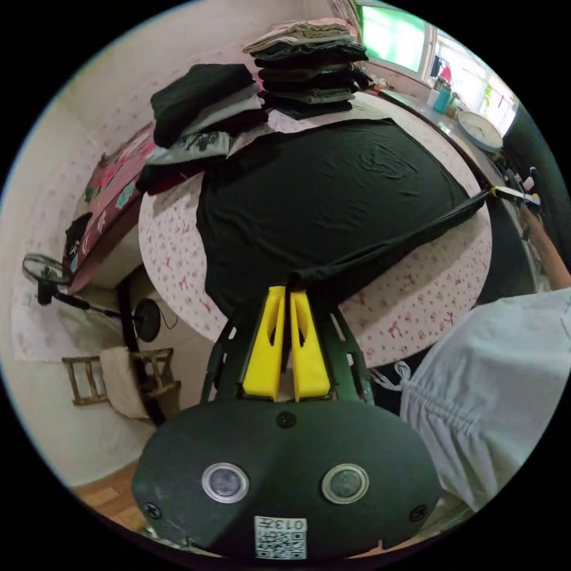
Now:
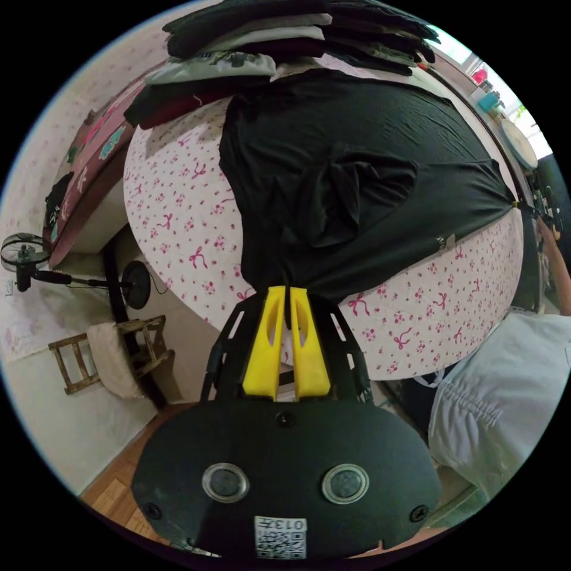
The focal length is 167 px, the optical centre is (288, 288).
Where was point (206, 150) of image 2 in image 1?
[189, 214]
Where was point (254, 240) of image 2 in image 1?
[213, 271]
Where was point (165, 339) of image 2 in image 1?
[172, 370]
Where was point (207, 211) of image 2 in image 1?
[190, 256]
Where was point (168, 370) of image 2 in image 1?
[174, 400]
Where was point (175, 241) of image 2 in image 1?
[172, 274]
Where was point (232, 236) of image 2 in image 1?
[203, 269]
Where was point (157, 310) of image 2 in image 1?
[166, 343]
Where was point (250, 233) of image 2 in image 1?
[211, 267]
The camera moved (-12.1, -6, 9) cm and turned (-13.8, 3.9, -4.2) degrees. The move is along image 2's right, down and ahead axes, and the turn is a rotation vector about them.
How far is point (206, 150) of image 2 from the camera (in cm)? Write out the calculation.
In image 1: (189, 214)
Lens distortion: too large to triangulate
Depth ≈ 19.1 cm
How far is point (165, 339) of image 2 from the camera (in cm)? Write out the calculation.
In image 1: (172, 370)
Lens distortion: too large to triangulate
Depth ≈ 100.8 cm
